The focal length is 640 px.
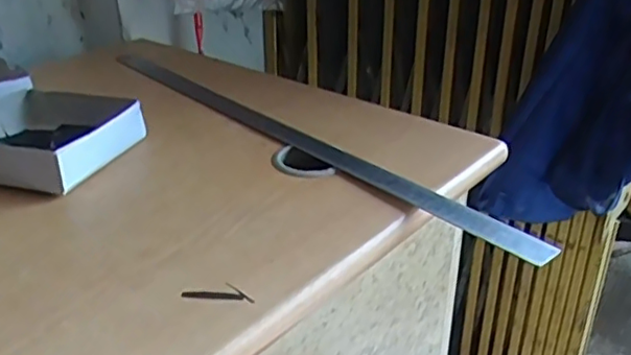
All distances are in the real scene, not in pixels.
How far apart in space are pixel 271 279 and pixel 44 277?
0.153m

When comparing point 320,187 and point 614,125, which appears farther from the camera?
point 614,125

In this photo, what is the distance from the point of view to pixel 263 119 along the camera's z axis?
25.81 inches

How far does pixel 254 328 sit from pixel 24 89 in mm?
412

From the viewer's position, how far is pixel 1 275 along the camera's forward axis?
1.412ft

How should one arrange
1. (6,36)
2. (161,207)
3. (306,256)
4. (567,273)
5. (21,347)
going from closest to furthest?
1. (21,347)
2. (306,256)
3. (161,207)
4. (6,36)
5. (567,273)

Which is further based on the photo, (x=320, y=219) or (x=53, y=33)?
(x=53, y=33)

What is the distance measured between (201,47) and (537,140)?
536mm

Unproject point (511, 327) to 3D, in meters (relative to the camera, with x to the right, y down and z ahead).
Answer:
(0.334, 0.256, 1.088)

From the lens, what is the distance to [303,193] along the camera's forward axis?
1.700 feet

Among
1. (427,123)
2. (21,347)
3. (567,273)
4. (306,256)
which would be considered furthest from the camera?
(567,273)

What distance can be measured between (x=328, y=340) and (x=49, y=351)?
0.212 m

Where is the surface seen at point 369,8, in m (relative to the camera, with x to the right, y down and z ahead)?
(0.092, -0.287, 1.086)

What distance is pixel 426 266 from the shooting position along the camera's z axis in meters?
0.596

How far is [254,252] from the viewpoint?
0.449 meters

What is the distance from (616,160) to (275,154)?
0.478 m

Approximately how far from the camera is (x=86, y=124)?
642mm

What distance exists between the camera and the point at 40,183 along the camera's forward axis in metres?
0.513

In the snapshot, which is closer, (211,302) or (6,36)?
(211,302)

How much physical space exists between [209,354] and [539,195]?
0.620 m

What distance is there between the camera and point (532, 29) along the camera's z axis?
94.4cm

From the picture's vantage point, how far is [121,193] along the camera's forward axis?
529 mm

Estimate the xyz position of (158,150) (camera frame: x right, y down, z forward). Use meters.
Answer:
(-0.150, -0.025, 0.608)
